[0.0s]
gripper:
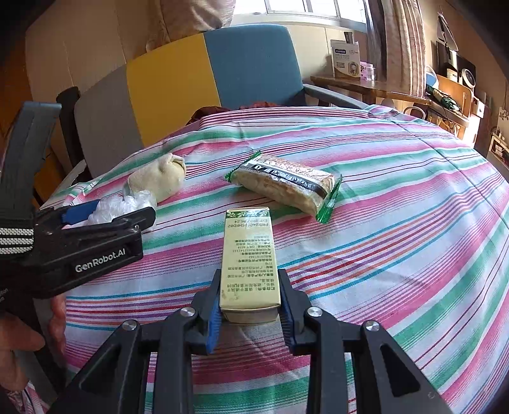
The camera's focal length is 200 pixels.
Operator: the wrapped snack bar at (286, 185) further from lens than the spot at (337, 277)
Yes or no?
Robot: Yes
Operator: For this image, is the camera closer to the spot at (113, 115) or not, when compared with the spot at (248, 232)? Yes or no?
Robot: No
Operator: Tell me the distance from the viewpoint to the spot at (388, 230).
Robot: ~13.3 cm
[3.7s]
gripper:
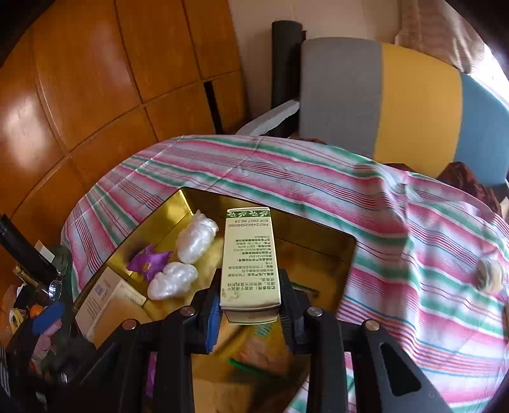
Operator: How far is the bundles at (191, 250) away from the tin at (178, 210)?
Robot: ~10.3 cm
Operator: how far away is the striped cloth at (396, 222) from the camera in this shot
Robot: ~21.1 cm
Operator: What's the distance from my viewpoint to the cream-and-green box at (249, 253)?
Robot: ~10.8 cm
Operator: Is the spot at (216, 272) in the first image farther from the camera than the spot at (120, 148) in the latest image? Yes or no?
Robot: No
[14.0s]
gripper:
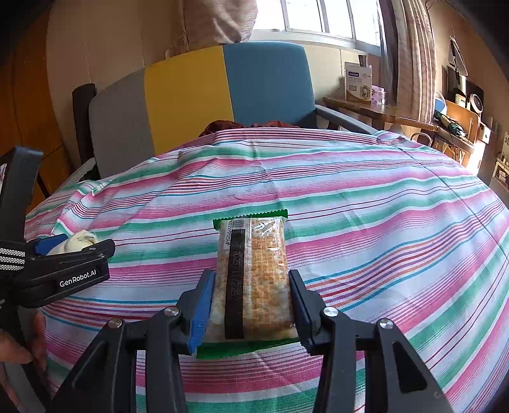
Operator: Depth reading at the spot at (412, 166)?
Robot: ~26.2 cm
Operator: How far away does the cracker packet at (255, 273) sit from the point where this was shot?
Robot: ~11.2 cm
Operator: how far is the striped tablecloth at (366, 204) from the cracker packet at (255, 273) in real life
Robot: ~16.6 cm
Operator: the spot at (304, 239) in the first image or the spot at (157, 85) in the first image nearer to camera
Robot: The spot at (304, 239) in the first image
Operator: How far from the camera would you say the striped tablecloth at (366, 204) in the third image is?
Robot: ~19.8 cm
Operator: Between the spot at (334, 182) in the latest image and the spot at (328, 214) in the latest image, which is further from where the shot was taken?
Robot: The spot at (334, 182) in the latest image
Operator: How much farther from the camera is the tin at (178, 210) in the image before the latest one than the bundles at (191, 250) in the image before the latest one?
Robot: ~7.3 cm
